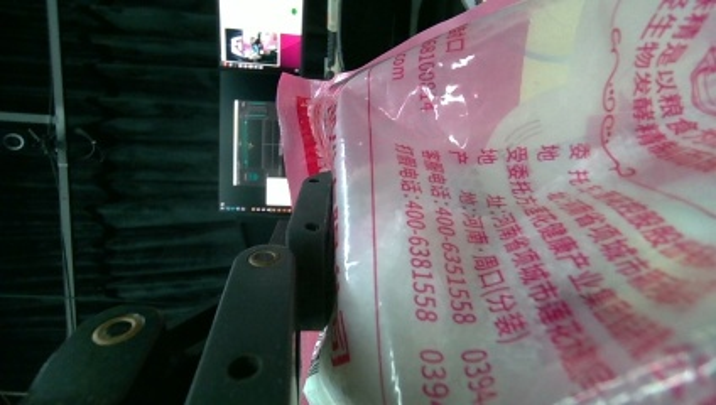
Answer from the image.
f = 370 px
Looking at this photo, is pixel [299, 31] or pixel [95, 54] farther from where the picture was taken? Pixel [95, 54]
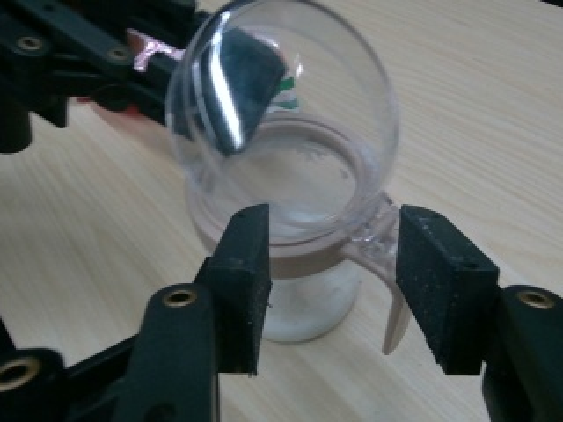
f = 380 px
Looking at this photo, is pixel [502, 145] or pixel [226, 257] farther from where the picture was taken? Pixel [502, 145]
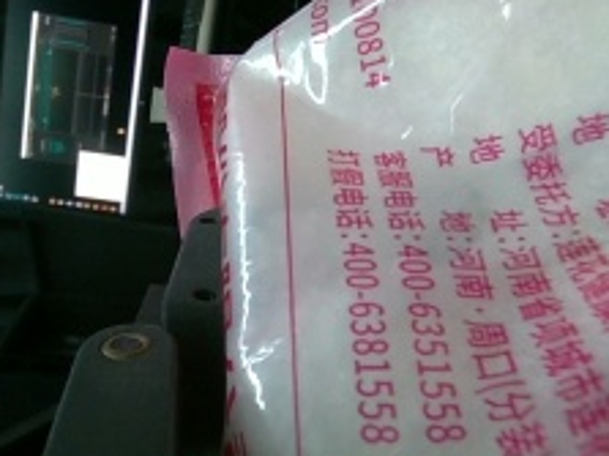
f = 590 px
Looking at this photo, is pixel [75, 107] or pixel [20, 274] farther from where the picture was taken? Pixel [20, 274]
